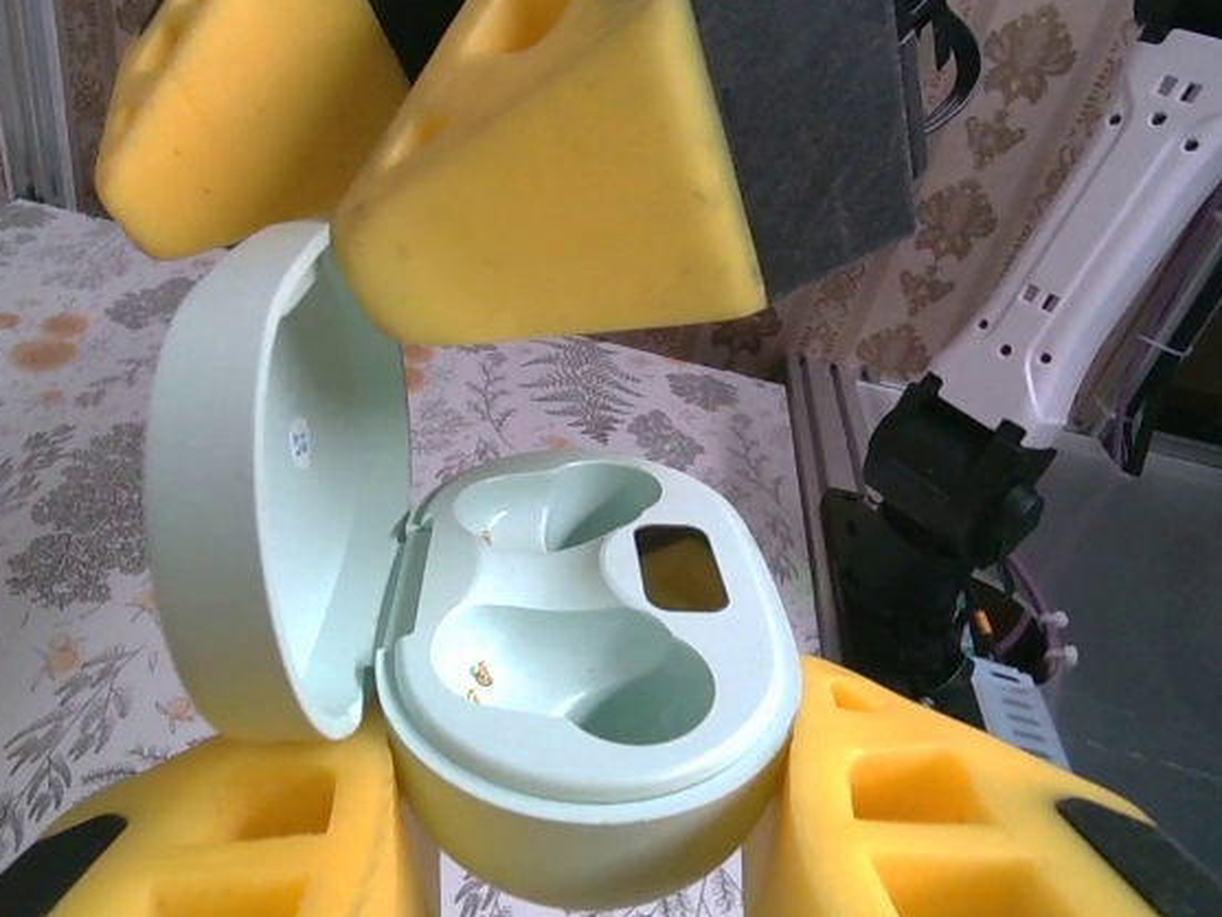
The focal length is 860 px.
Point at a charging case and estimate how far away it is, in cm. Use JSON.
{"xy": [567, 632], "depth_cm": 8.2}
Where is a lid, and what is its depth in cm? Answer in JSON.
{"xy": [249, 527], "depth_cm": 5.4}
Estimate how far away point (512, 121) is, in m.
0.072
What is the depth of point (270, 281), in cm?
6.4
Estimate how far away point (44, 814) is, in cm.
33.1
